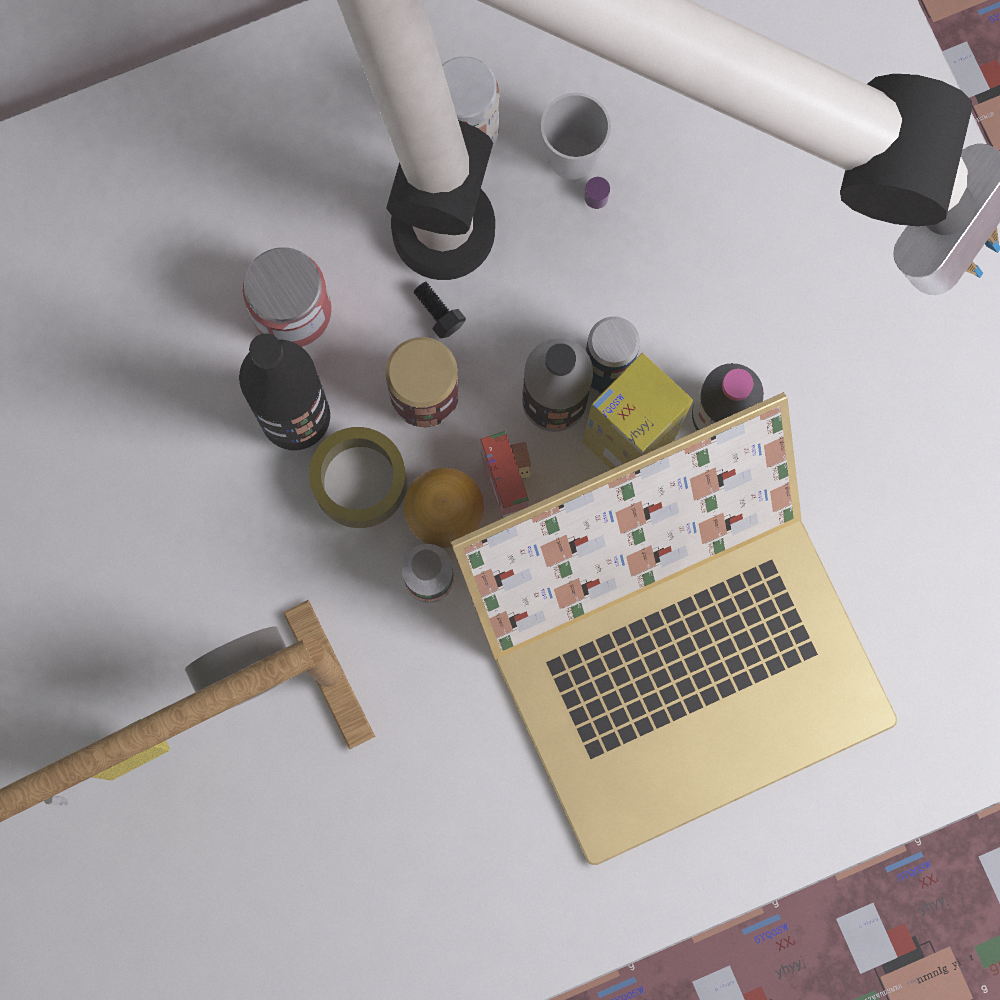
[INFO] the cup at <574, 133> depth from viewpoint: 7.4 ft
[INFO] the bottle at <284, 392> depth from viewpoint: 6.5 ft
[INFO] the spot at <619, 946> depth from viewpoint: 6.9 ft
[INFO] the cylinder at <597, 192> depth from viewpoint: 7.3 ft
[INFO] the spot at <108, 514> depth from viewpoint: 7.2 ft
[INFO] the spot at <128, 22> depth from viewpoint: 7.3 ft
